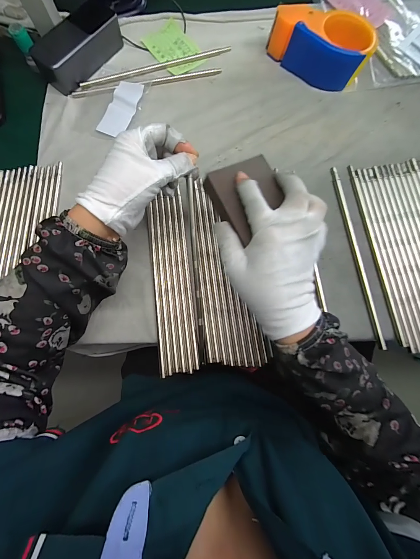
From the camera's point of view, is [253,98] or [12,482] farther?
[253,98]

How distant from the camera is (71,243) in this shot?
212mm

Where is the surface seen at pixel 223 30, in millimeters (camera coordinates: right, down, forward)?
(21, -406, 399)

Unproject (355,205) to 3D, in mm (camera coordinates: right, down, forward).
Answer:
(192, -102, 366)

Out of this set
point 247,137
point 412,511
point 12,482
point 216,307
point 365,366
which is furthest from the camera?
point 247,137

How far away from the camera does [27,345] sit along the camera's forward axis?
22.8 centimetres

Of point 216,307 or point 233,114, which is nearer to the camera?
point 216,307

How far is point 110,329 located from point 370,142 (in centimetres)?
43.9

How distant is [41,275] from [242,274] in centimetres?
17.1

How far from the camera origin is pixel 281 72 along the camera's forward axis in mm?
395

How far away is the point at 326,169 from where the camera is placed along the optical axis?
0.37 m

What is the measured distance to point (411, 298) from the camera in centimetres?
35.3

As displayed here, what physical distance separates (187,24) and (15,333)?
0.51m

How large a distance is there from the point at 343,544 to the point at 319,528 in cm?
1.3

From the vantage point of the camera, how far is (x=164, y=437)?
0.23m

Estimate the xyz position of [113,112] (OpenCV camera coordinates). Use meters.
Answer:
(-0.143, -0.247, 0.363)

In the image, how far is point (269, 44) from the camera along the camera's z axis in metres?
0.39

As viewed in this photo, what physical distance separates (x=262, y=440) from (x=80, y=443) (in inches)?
5.89

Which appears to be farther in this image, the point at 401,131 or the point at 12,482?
the point at 401,131

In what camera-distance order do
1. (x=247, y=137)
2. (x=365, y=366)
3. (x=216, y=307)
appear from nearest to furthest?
(x=365, y=366) < (x=216, y=307) < (x=247, y=137)

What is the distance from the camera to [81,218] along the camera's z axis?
0.22 m

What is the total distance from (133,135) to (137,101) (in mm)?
202

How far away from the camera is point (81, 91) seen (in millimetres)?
373
